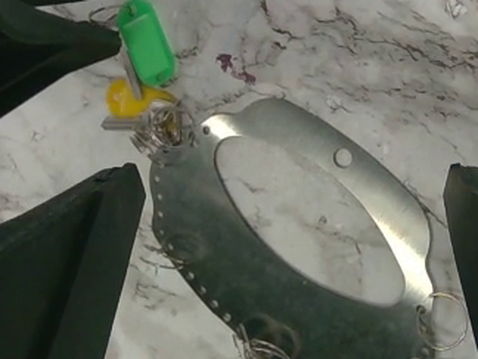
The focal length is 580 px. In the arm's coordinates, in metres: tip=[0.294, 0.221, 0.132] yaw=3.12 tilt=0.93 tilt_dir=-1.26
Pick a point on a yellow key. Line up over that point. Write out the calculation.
Yellow key: pixel (124, 104)
Spot straight below the gripper: (408, 145)
Gap right in the picture ≈ -0.157 m
Gap up in the picture ≈ 0.020 m
Picture right, in the arm's axes = (cos(yaw), sin(yaw)) = (cos(3.12), sin(3.12)) = (-1.000, 0.022)
Picture up, in the arm's axes = (-sin(yaw), cos(yaw)) = (-0.022, -1.000)
Move = gap right × picture right + gap up × picture up = -0.157 × (-1.000, 0.022) + 0.020 × (-0.022, -1.000) = (0.157, -0.023) m
Target = tip + move = (0.294, 0.221) + (0.157, -0.023) = (0.451, 0.198) m
Distance to move = √(0.157² + (-0.023)²) = 0.159 m
Already lined up (within 0.02 m)? 0.159 ≥ 0.02, so no
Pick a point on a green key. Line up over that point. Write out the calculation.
Green key: pixel (148, 48)
Spot straight below the gripper: (408, 145)
Gap right in the picture ≈ -0.135 m
Gap up in the picture ≈ 0.049 m
Picture right, in the arm's axes = (cos(yaw), sin(yaw)) = (cos(3.12), sin(3.12)) = (-1.000, 0.022)
Picture up, in the arm's axes = (-sin(yaw), cos(yaw)) = (-0.022, -1.000)
Move = gap right × picture right + gap up × picture up = -0.135 × (-1.000, 0.022) + 0.049 × (-0.022, -1.000) = (0.134, -0.052) m
Target = tip + move = (0.294, 0.221) + (0.134, -0.052) = (0.428, 0.169) m
Distance to move = √(0.134² + (-0.052)²) = 0.144 m
Already lined up (within 0.02 m)? 0.144 ≥ 0.02, so no
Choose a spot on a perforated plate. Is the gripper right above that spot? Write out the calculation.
Perforated plate: pixel (351, 344)
Spot straight below the gripper: (408, 145)
Gap right in the picture ≈ -0.029 m
Gap up in the picture ≈ -0.095 m
Picture right, in the arm's axes = (cos(yaw), sin(yaw)) = (cos(3.12), sin(3.12)) = (-1.000, 0.022)
Picture up, in the arm's axes = (-sin(yaw), cos(yaw)) = (-0.022, -1.000)
Move = gap right × picture right + gap up × picture up = -0.029 × (-1.000, 0.022) + (-0.095) × (-0.022, -1.000) = (0.031, 0.094) m
Target = tip + move = (0.294, 0.221) + (0.031, 0.094) = (0.325, 0.315) m
Distance to move = √(0.031² + 0.094²) = 0.099 m
Lined up (within 0.02 m)? 0.099 ≥ 0.02, so no
